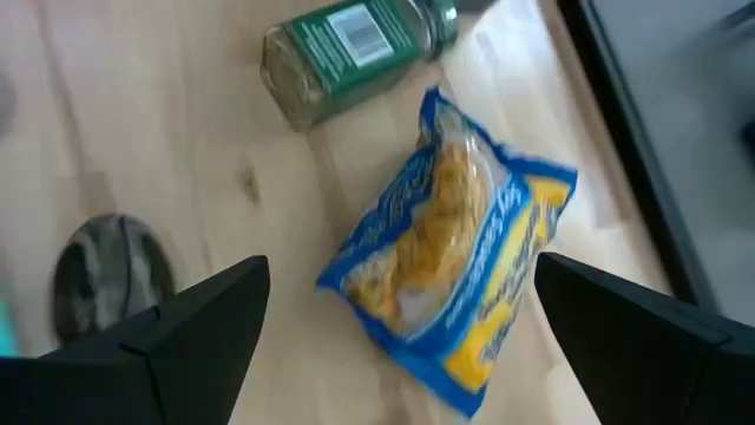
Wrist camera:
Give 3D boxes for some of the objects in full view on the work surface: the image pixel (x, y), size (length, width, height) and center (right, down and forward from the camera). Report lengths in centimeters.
- blue yellow snack bag: [435, 272]; [14.0, 10.7, 5.8]; [4.0, 1.6, 19.9] cm

